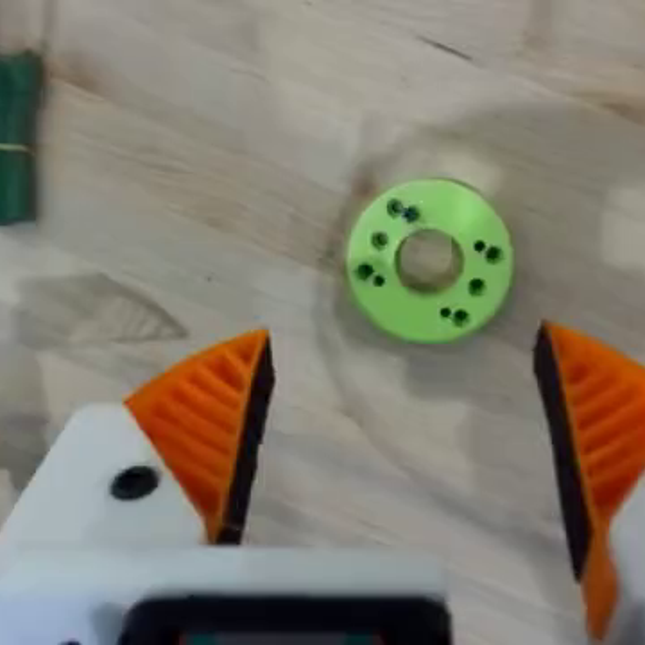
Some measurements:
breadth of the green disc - 8.9 centimeters
